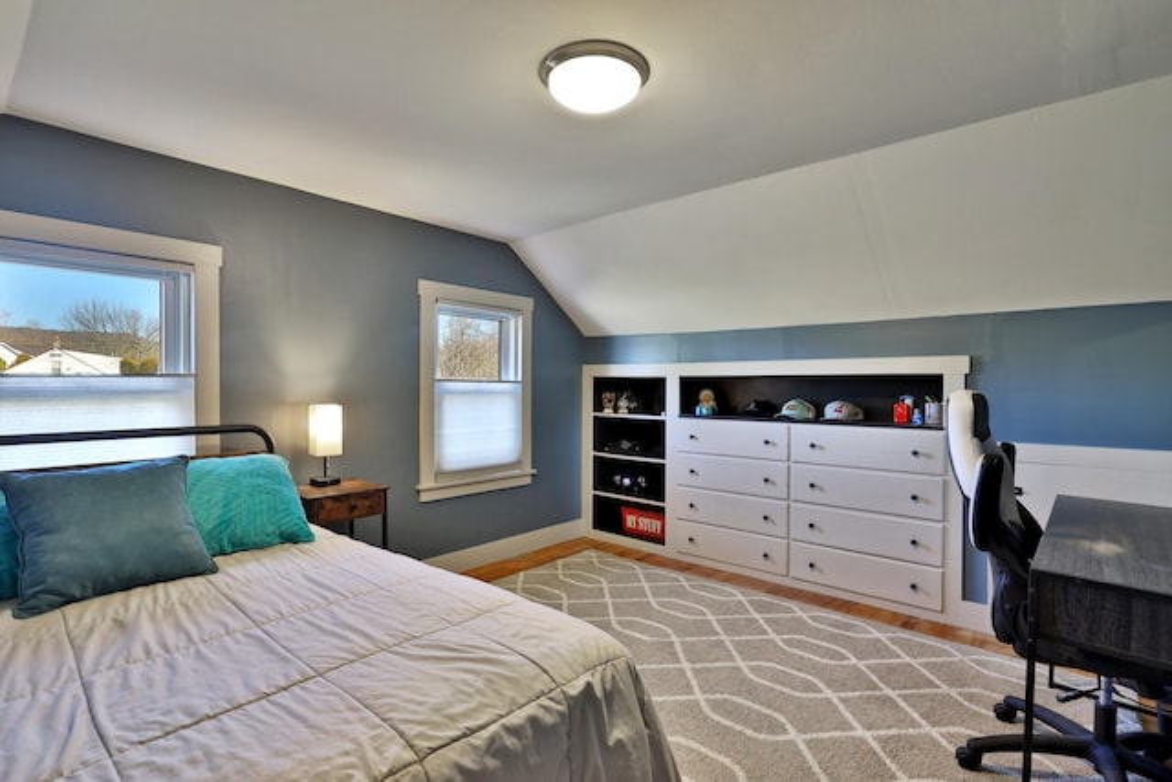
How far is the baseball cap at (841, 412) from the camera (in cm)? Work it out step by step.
Edges: (823, 410), (863, 412)
Real span ~ 26.8 cm
Span in pixels = sqrt((863 - 823)**2 + (412 - 410)**2) = 40 px
Focal length ~ 570 px
Distance = focal length * real span / span in pixels = 570 * 26.8 / 40 = 381.9 cm
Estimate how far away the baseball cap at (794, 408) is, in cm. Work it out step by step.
Edges: (780, 407), (818, 414)
Real span ~ 26.4 cm
Span in pixels = sqrt((818 - 780)**2 + (414 - 407)**2) = 39 px
Distance = focal length * real span / span in pixels = 570 * 26.4 / 39 = 385.8 cm
